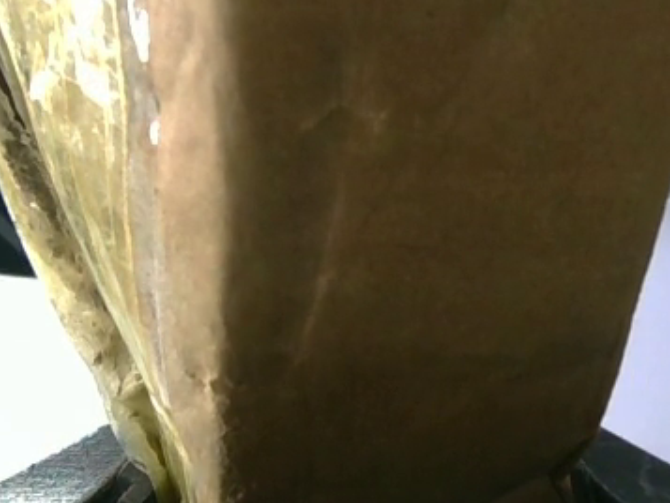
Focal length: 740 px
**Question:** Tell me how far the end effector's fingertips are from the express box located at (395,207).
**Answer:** About 3.4 in straight-line.

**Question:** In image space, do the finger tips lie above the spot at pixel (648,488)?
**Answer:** Yes.

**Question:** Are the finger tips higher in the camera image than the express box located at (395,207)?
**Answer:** No.

